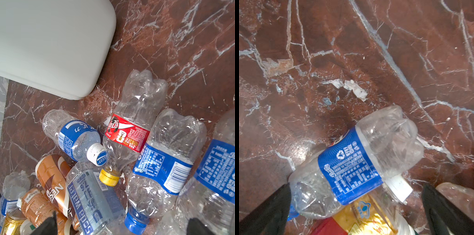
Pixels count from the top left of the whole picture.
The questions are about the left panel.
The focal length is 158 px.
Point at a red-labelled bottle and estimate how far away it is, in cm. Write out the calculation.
Pixel: (129, 132)
Endpoints: (105, 184), (152, 75)
Apparent size = √((152 - 105)² + (184 - 75)²) = 119 px
Real size ≈ 15.5 cm
Distance = focal length × real size / apparent size = 158 × 15.5 / 119 = 20.6 cm
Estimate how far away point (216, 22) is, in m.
0.216
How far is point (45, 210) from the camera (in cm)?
29.4
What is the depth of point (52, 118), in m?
0.309
